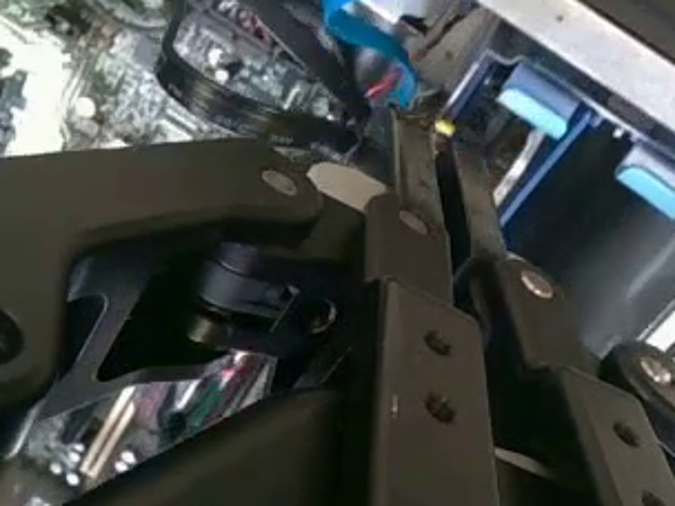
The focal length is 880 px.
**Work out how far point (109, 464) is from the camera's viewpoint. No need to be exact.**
About 0.46 m.

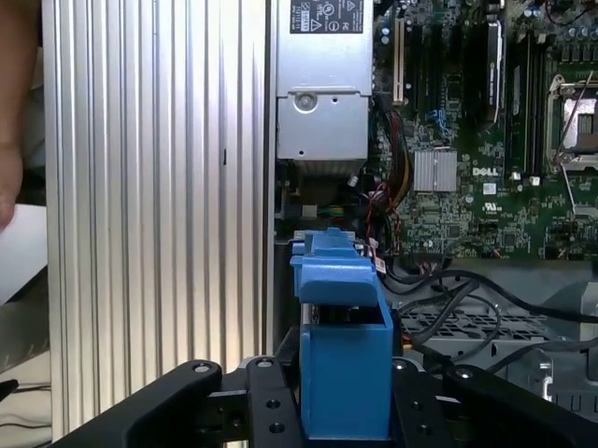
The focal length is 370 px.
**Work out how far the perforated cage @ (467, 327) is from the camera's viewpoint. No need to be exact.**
About 0.35 m.

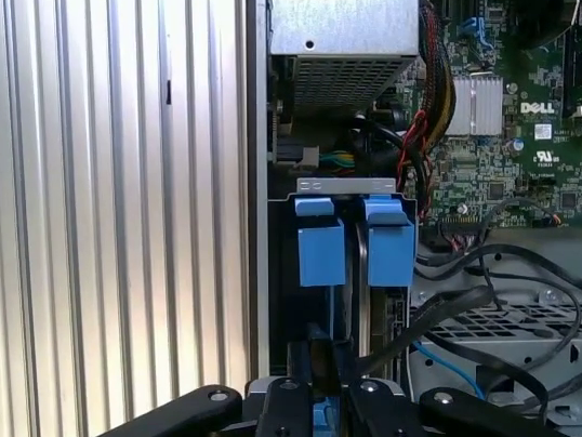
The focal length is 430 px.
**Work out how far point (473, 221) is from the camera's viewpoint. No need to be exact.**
About 0.33 m.

